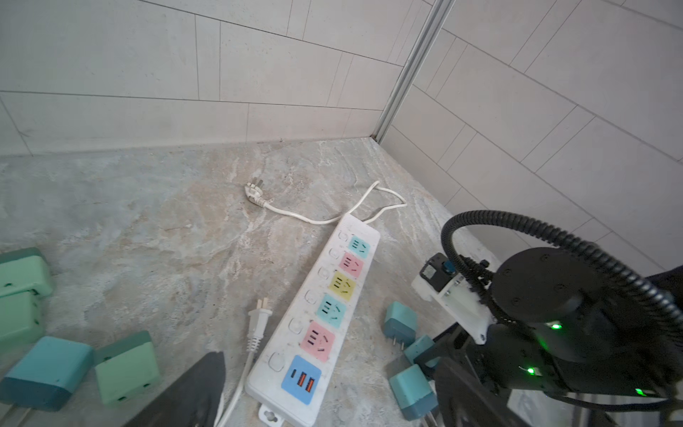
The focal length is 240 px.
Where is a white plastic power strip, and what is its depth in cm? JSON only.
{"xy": [288, 381], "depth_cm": 24.2}
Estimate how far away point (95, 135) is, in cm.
38.2
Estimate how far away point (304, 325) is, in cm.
28.3
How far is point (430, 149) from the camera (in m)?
0.71
